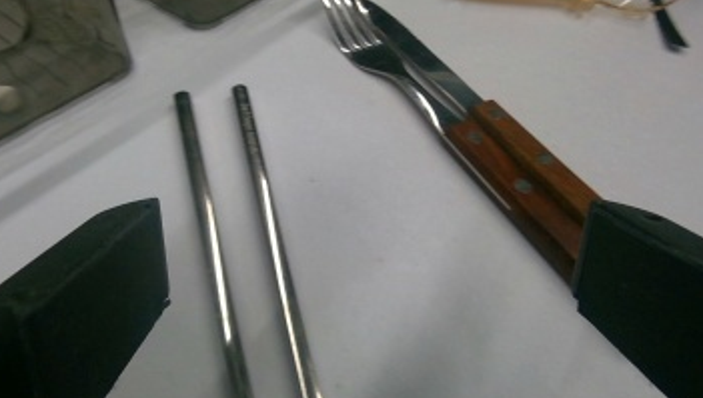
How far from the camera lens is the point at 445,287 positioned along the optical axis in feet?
0.469

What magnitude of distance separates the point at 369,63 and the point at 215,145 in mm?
83

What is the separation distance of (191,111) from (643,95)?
0.705ft

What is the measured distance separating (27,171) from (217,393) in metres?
0.107

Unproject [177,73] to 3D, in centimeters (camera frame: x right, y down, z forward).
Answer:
(-7.8, -5.6, 18.8)

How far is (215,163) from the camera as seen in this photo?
161 mm

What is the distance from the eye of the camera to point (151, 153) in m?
0.160

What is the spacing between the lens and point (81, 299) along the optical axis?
0.204 feet

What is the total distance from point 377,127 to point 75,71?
12.2 centimetres

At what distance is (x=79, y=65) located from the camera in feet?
0.531

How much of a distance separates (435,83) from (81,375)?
17.3cm

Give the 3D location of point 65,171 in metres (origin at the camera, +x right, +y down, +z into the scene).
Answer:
(-0.103, -0.010, 0.151)

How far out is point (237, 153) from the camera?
165 mm

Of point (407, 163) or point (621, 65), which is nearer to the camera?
point (407, 163)

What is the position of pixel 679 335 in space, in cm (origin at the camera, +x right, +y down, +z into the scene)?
(4.9, 2.0, 6.7)

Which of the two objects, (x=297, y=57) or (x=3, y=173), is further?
(x=297, y=57)

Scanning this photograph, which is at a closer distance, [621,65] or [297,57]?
[297,57]

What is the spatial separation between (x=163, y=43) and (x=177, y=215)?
3.95 inches

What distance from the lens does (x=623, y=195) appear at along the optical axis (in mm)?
177

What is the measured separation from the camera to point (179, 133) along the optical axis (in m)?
0.168

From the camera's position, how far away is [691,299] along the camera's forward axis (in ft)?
0.215

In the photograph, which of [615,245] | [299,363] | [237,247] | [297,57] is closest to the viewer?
[615,245]

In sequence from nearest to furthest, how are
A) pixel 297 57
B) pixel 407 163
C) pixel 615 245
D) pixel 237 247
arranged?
pixel 615 245
pixel 237 247
pixel 407 163
pixel 297 57
